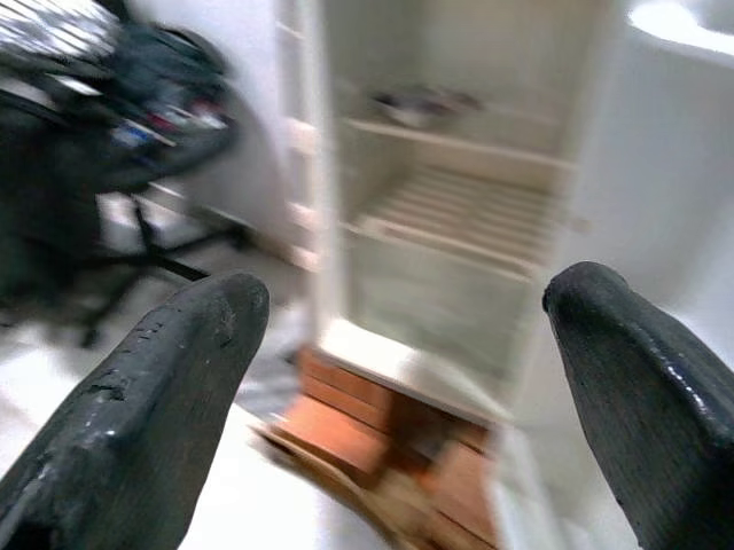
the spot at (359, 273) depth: 83.1 centimetres
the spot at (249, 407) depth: 100.9 centimetres
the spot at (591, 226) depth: 37.4 centimetres
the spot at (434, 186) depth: 85.1 centimetres
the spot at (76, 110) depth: 89.8 centimetres
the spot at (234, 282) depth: 8.9 centimetres
